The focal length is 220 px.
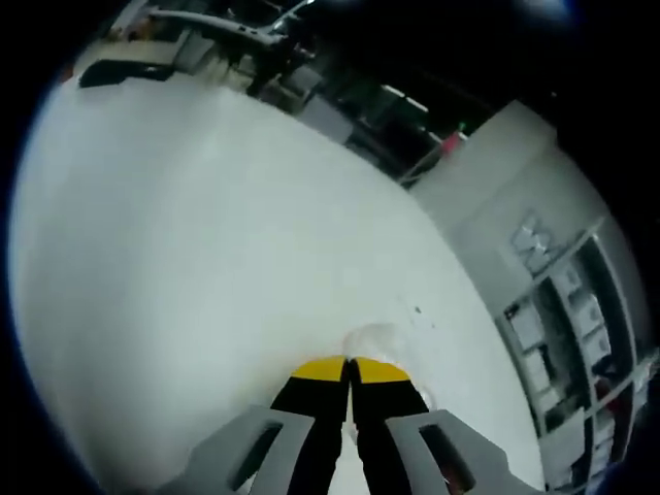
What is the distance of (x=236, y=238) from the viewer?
138mm

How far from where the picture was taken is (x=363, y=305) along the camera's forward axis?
7.50 inches

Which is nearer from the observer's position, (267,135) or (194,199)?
(194,199)

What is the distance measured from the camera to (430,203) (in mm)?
2268

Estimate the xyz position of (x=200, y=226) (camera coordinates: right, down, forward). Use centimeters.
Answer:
(-9.5, -2.0, 12.1)

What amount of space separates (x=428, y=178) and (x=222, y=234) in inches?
100.20

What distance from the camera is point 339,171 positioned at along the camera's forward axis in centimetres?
38.4

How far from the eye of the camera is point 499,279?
2.854ft

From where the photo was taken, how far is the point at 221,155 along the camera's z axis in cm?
17.7

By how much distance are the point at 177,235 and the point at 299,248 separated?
0.10 metres

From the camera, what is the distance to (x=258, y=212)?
16.8 centimetres

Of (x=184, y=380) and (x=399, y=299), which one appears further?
(x=399, y=299)

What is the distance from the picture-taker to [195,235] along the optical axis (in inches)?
4.49

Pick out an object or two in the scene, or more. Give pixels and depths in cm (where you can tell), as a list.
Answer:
- white table (185, 258): 10.2 cm
- clear resealable bag (377, 338)

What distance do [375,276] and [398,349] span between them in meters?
0.08

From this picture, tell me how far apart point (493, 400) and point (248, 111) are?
26.95 inches

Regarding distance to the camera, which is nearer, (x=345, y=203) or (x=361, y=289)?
(x=361, y=289)

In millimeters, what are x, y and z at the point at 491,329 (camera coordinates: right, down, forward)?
(459, 226, 545)
